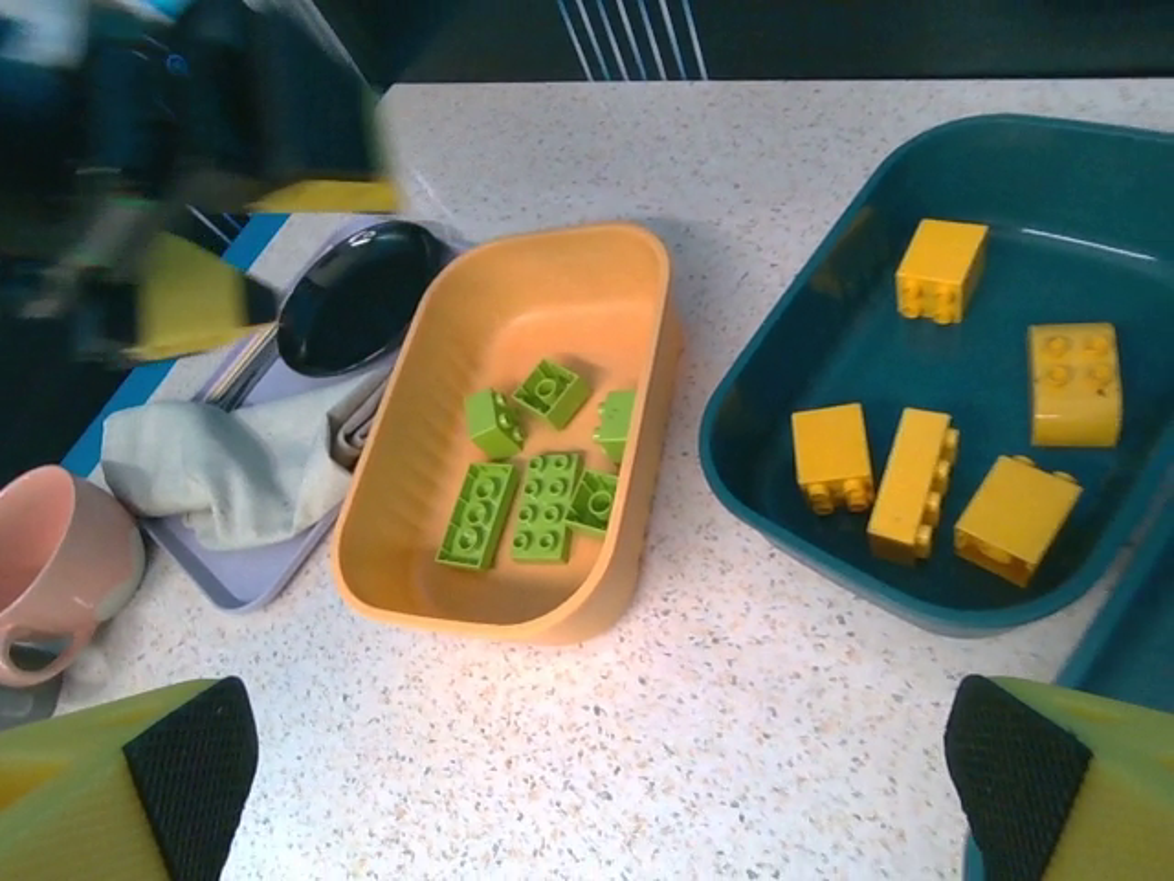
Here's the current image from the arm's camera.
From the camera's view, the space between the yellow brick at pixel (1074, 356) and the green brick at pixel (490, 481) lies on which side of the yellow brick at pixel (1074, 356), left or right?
left
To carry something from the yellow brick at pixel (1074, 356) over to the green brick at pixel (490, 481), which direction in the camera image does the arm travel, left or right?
left
